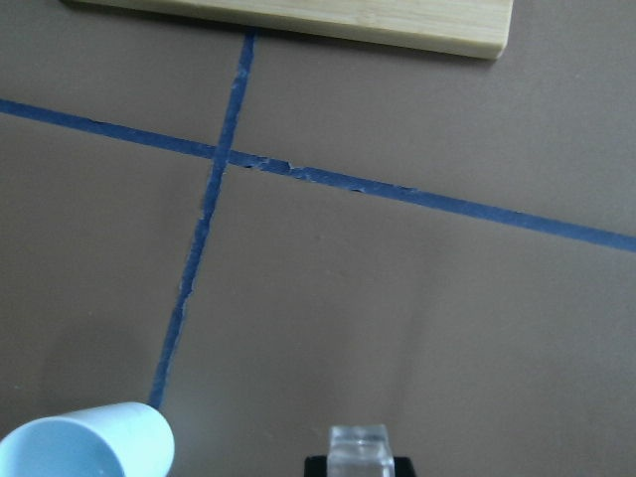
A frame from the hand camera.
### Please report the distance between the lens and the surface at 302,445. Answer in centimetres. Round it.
30 centimetres

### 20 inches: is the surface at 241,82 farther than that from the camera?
no

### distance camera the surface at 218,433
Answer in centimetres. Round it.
30 centimetres

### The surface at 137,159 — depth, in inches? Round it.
13 inches

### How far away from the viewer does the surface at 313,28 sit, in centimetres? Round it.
32 centimetres

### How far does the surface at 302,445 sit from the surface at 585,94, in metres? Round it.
0.30 metres

